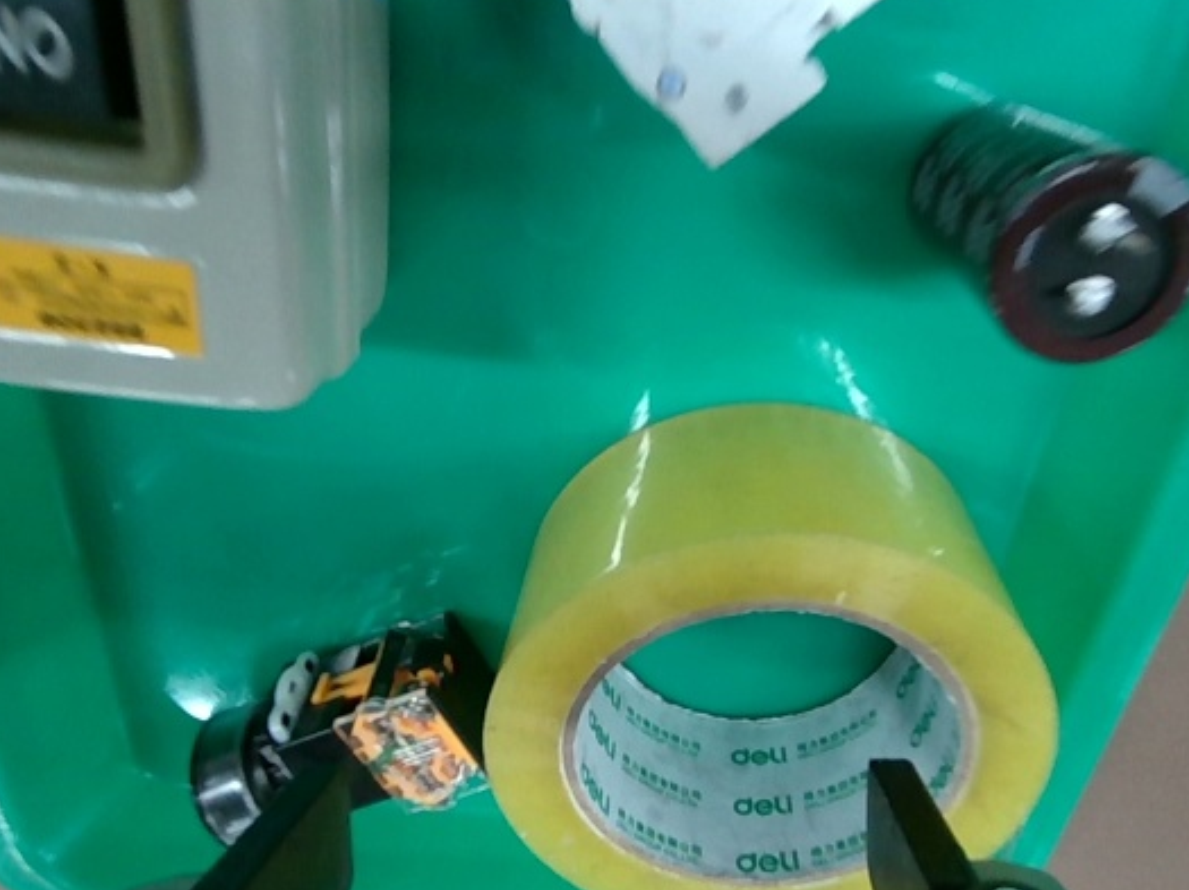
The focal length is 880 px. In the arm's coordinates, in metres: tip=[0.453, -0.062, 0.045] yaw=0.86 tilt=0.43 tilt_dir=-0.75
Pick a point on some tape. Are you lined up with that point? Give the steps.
Tape: pixel (703, 823)
Spot straight below the gripper: (628, 589)
Offset right in the picture ≈ 0.017 m
Offset up in the picture ≈ -0.040 m
Picture right, in the arm's axes = (cos(yaw), sin(yaw)) = (cos(0.86), sin(0.86)) = (0.652, 0.758)
Picture up, in the arm's axes = (-sin(yaw), cos(yaw)) = (-0.758, 0.652)
Move = offset right × picture right + offset up × picture up = 0.017 × (0.652, 0.758) + (-0.040) × (-0.758, 0.652) = (0.041, -0.013) m
Target = tip + move = (0.453, -0.062) + (0.041, -0.013) = (0.494, -0.075) m
Length of the move = √(0.041² + (-0.013)²) = 0.043 m
Lined up (within 0.02 m)? 0.043 ≥ 0.02, so no
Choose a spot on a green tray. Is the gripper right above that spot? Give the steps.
Green tray: pixel (141, 555)
Spot straight below the gripper: (628, 589)
Offset right in the picture ≈ -0.115 m
Offset up in the picture ≈ 0.014 m
Picture right, in the arm's axes = (cos(yaw), sin(yaw)) = (cos(0.86), sin(0.86)) = (0.652, 0.758)
Picture up, in the arm's axes = (-sin(yaw), cos(yaw)) = (-0.758, 0.652)
Move = offset right × picture right + offset up × picture up = -0.115 × (0.652, 0.758) + 0.014 × (-0.758, 0.652) = (-0.086, -0.078) m
Target = tip + move = (0.453, -0.062) + (-0.086, -0.078) = (0.367, -0.140) m
Length of the move = √((-0.086)² + (-0.078)²) = 0.116 m
Lined up (within 0.02 m)? 0.116 ≥ 0.02, so no
